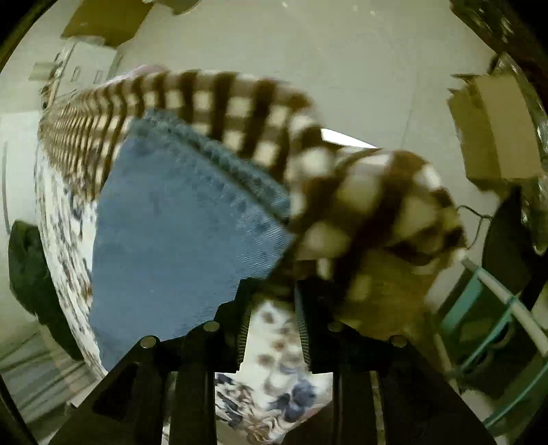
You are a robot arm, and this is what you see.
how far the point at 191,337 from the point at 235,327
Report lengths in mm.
18 mm

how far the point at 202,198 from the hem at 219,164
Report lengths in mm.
24 mm

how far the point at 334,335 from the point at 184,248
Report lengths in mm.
107 mm

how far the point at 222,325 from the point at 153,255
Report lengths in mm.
99 mm

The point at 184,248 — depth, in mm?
133 mm

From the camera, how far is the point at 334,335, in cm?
6.8 cm

